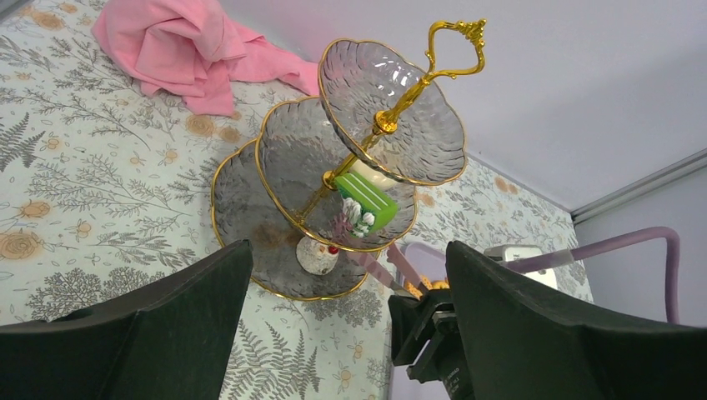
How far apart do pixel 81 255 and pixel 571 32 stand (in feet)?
2.455

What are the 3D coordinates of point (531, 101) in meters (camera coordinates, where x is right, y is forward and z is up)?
(0.345, 0.697, 0.201)

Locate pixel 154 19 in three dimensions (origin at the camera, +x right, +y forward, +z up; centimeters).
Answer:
(-22.9, 40.5, 21.1)

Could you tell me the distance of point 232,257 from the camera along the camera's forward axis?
0.126 meters

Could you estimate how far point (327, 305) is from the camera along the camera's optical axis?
1.513ft

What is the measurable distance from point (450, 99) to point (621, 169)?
45.2cm

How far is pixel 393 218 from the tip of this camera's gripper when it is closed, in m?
0.248

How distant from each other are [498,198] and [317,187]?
0.518 metres

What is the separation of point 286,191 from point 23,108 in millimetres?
311

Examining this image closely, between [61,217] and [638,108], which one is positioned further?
[638,108]

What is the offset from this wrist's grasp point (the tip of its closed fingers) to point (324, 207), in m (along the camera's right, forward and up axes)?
(-0.030, 0.236, 0.015)

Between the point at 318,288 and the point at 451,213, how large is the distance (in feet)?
1.073

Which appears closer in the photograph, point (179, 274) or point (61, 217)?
point (179, 274)

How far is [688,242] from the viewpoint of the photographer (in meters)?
0.728

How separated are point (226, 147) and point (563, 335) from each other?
0.493 m

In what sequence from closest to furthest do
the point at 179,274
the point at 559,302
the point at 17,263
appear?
the point at 559,302
the point at 179,274
the point at 17,263

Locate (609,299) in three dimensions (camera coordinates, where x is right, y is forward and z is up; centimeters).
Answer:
(58.4, 81.2, -21.9)

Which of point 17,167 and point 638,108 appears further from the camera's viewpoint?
point 638,108

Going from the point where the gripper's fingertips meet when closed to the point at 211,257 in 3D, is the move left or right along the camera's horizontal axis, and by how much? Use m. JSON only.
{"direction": "left", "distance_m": 0.046}

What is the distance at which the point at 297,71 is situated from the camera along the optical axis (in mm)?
597

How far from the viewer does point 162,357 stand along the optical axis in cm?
8.1

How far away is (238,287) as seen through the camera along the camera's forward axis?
0.133 m

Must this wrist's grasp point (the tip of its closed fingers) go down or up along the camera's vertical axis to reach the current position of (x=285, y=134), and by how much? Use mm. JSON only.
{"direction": "up", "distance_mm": 94}

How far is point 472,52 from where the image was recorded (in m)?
0.631

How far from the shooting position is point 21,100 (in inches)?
15.53

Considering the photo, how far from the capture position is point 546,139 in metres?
0.769

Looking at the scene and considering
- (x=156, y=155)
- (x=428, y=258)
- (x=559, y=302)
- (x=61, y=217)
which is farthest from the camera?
(x=428, y=258)
